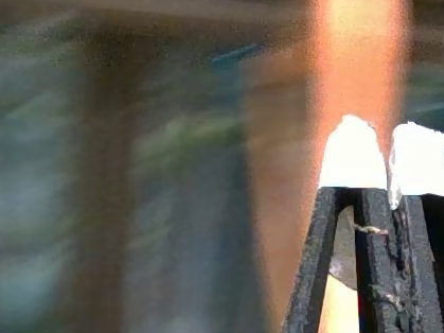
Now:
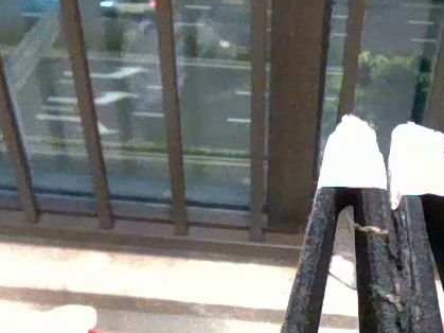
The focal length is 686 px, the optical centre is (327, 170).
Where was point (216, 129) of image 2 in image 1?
[30, 321]
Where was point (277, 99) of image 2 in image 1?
[92, 297]
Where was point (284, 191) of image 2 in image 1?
out of view
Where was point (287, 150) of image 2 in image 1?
out of view
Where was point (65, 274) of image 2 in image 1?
out of view
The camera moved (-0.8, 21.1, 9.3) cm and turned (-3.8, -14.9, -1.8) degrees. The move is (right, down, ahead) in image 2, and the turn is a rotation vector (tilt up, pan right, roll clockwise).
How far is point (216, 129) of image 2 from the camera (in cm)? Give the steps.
In image 1: (30, 321)
Lens distortion: small
Without the rotation = (30, 321) rotated by (3.8, 14.9, 1.8) degrees = (223, 259)
Shift in y = 259 - 129 = 130 px
Pixels from centre = 259 - 170 = 89 px
Depth = (focal length * move down - pixels from centre * move ahead) / shift = (686 * 21.1 - 89 * 9.3) / 130 = (14474.6 - 827.7) / 130 = 13646.9 / 130 = 105.0 cm
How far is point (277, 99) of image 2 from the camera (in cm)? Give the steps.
In image 1: (92, 297)
Lens distortion: small
Without the rotation = (92, 297) rotated by (3.8, 14.9, 1.8) degrees = (277, 241)
Shift in y = 241 - 99 = 142 px
Pixels from centre = 241 - 170 = 71 px
Depth = (focal length * move down - pixels from centre * move ahead) / shift = (686 * 21.1 - 71 * 9.3) / 142 = (14474.6 - 660.3) / 142 = 13814.3 / 142 = 97.3 cm
